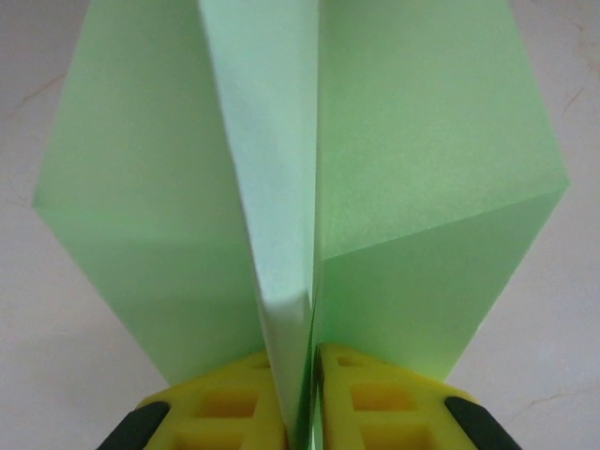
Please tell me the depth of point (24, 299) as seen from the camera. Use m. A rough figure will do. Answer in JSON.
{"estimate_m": 0.10}
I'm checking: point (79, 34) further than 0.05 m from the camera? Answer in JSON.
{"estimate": true}
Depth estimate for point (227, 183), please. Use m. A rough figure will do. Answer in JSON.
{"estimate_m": 0.09}
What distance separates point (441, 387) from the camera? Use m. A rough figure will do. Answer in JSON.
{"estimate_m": 0.07}
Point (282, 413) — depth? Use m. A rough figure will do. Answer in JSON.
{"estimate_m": 0.07}
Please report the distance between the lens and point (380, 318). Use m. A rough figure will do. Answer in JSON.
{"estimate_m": 0.10}
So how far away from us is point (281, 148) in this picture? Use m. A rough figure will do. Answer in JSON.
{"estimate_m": 0.08}
